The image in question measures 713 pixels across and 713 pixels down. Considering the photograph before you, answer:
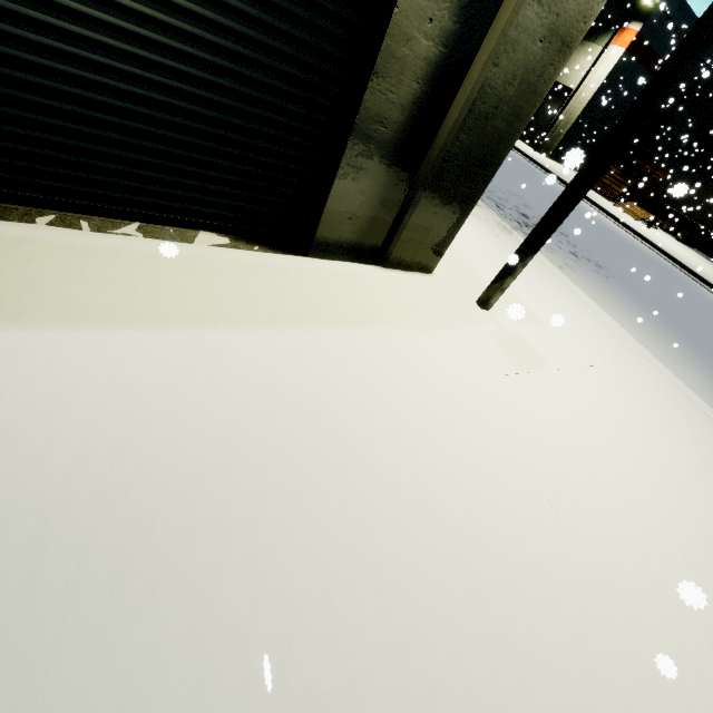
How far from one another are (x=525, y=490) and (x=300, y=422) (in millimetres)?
2079

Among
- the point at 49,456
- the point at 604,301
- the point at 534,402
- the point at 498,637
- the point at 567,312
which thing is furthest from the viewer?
the point at 604,301

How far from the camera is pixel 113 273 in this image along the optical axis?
2.98 metres

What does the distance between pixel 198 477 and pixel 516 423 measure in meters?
3.08

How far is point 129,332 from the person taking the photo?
2660 millimetres

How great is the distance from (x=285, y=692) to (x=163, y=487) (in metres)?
1.20

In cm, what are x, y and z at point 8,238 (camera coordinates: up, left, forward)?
(92, 274, 280)

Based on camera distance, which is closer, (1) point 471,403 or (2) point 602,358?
(1) point 471,403

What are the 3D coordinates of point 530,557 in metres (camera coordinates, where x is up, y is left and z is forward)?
(-1.53, -1.33, 2.72)

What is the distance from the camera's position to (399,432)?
303 cm

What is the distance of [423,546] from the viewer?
2.43m

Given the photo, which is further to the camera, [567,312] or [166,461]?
[567,312]

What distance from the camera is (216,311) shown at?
3.15 m

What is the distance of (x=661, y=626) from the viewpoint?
2.75m

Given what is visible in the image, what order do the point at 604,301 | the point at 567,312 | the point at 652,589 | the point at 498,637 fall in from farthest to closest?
1. the point at 604,301
2. the point at 567,312
3. the point at 652,589
4. the point at 498,637

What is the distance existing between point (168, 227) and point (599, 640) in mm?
5253

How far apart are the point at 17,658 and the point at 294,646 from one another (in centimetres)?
114

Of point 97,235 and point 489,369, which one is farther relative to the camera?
point 489,369

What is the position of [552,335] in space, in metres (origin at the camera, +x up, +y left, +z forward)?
(0.33, -3.10, 5.66)

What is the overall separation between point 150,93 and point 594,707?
550 centimetres

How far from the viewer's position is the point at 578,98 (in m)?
27.5

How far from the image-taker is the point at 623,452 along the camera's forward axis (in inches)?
165

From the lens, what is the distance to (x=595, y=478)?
3656 millimetres
